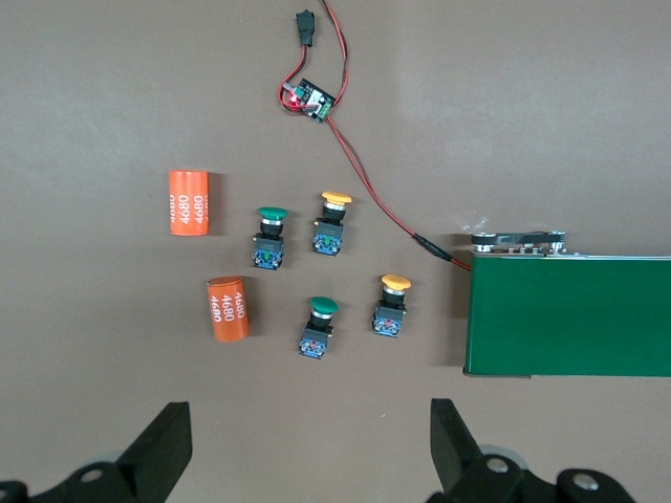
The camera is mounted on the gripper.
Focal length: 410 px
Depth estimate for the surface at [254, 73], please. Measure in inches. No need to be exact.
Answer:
Estimated at 20 inches.
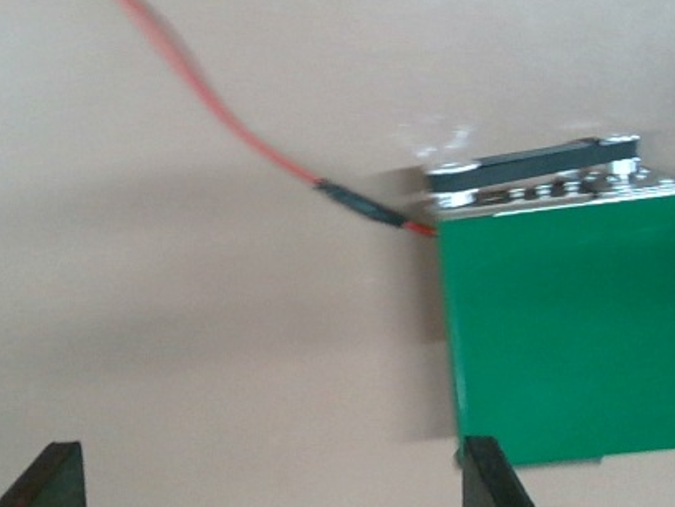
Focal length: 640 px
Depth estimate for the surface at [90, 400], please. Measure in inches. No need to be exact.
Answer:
Estimated at 18 inches.
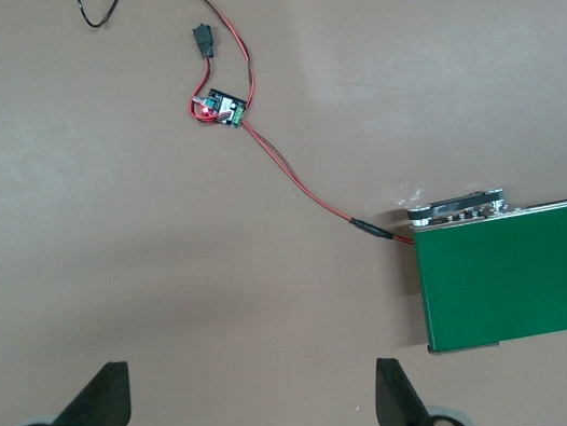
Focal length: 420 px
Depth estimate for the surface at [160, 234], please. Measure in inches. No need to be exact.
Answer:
Estimated at 22 inches.
